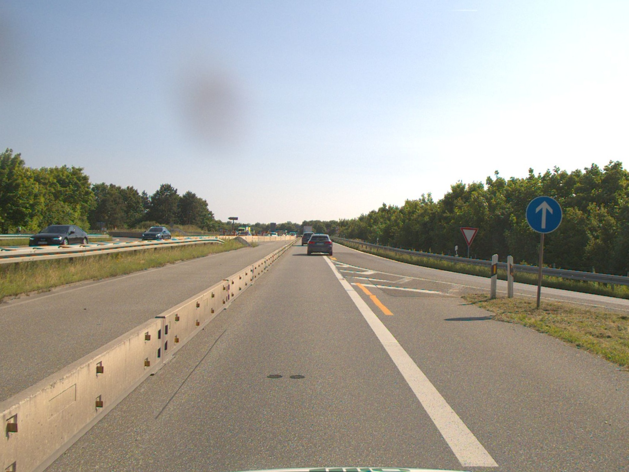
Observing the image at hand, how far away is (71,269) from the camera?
59.9 ft

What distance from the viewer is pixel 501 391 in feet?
20.3

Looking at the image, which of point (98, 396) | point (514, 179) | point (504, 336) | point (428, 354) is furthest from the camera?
point (514, 179)

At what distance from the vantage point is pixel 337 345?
8.61m

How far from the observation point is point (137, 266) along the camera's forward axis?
2443cm

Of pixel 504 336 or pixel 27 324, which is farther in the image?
pixel 27 324

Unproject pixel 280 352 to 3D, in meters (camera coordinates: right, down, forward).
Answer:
(-0.43, 1.41, 8.12)

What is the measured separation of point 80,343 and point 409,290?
10609mm

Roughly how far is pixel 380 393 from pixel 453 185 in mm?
47913

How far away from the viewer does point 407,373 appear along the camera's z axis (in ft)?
22.9

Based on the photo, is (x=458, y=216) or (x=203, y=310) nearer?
(x=203, y=310)

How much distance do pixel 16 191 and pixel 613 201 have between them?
51.2m

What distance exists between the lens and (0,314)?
11.4 m

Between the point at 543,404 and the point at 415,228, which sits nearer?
the point at 543,404

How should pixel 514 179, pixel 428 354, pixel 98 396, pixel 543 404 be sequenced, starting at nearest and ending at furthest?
pixel 98 396 → pixel 543 404 → pixel 428 354 → pixel 514 179

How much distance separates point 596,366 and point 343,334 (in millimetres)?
3594

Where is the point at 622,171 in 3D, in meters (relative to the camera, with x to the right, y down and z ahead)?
(17.12, -3.43, 35.00)

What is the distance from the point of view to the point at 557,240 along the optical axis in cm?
3348

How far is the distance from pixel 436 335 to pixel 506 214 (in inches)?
1247

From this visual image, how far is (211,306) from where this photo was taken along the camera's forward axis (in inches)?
424

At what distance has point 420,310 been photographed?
41.5 ft

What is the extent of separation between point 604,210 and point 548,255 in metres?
3.57

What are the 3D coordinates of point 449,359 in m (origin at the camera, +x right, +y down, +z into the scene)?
(1.66, 1.45, 7.79)
